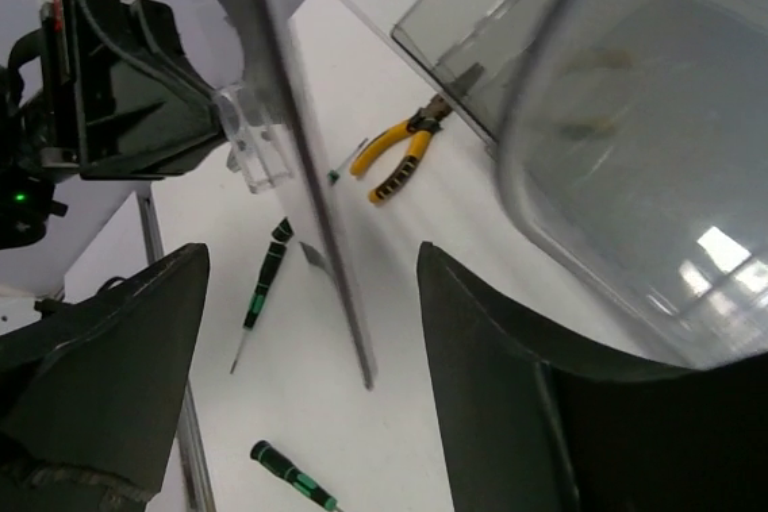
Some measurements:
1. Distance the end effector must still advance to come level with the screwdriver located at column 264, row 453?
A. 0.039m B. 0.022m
A.
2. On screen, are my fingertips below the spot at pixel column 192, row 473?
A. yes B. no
B.
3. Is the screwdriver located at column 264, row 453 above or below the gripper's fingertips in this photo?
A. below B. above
A.
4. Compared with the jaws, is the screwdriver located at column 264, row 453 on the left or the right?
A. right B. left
B.
